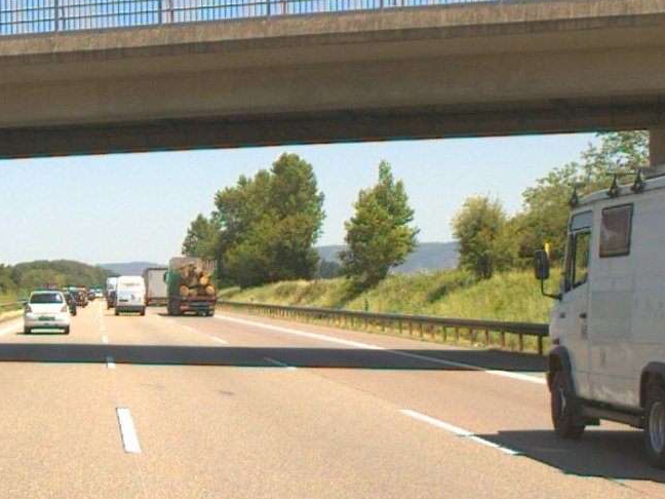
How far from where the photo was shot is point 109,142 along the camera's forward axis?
4515cm

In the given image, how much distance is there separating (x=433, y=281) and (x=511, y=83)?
146 ft

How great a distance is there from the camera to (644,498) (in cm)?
1298

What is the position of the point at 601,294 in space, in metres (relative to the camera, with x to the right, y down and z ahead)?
(2.71, 0.44, 17.42)

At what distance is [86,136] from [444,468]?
3138 cm

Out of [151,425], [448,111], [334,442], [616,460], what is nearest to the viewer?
[616,460]

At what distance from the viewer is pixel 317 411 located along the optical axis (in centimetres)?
2190

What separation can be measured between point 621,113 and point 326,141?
24.5 ft

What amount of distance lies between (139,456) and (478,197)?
60.5 m

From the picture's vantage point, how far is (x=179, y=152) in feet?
150

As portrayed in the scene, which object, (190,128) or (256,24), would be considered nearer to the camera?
(256,24)

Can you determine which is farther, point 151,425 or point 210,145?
point 210,145

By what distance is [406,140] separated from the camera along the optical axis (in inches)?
1747

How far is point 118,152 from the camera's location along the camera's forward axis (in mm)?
45655

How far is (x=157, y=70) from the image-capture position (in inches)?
1473

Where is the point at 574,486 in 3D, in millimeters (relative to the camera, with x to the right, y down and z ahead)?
(1922, 1818, 13715)

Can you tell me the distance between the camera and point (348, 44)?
3489 cm

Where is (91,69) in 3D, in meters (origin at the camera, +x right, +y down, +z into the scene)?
(-5.42, -3.89, 37.19)

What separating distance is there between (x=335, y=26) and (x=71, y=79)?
6891 mm

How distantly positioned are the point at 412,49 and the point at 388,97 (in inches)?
55.6

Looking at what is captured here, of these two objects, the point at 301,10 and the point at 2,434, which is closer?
the point at 2,434

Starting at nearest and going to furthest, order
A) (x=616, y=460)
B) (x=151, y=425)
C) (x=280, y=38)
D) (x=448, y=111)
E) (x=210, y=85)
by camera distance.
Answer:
(x=616, y=460) < (x=151, y=425) < (x=280, y=38) < (x=210, y=85) < (x=448, y=111)

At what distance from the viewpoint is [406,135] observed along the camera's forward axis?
43650mm
